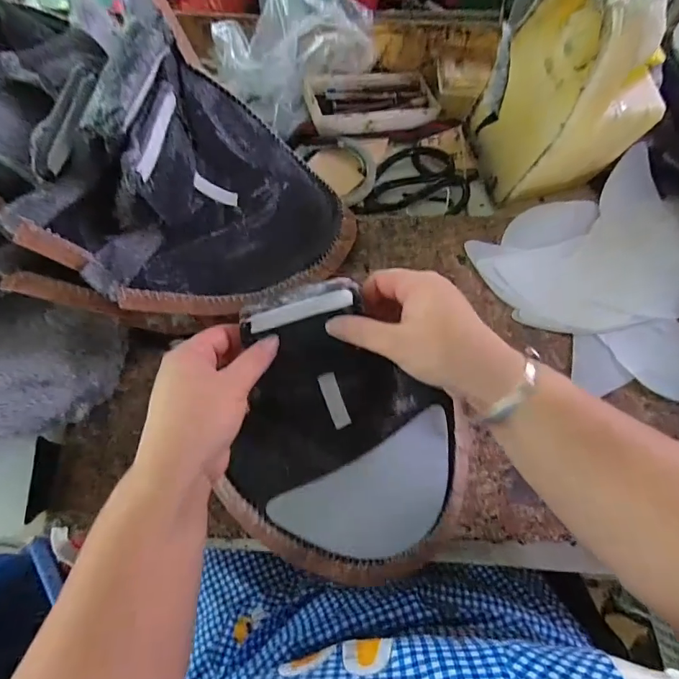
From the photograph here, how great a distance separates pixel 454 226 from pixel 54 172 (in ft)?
1.119

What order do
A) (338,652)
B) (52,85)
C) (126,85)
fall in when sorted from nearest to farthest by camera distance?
(338,652) < (126,85) < (52,85)

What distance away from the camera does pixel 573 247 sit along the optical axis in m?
0.428

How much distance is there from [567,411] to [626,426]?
32 millimetres

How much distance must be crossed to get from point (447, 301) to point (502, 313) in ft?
0.509

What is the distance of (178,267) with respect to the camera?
367 millimetres

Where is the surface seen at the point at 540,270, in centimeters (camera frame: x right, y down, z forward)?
(18.9, -6.5, 41.5)

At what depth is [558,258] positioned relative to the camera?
0.423 metres

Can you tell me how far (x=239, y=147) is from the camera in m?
0.421

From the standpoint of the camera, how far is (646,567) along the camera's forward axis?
0.820 feet

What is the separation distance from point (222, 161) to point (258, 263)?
0.343 ft

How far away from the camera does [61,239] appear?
0.305 m

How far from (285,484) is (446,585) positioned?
16.1cm

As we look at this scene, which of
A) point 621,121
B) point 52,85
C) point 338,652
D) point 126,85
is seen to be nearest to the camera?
point 338,652

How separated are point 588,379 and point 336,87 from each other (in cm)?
42.2

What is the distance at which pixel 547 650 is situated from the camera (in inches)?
8.55

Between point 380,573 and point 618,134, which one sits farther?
point 618,134

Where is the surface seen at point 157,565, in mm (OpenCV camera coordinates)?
(-98, 122, 239)

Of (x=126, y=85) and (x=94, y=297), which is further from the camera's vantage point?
(x=94, y=297)

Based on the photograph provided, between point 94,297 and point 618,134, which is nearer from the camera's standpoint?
point 94,297

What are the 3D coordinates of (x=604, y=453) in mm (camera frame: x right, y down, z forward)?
(156, 67, 259)

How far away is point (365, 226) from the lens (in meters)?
0.441

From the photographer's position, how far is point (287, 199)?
42.6 cm
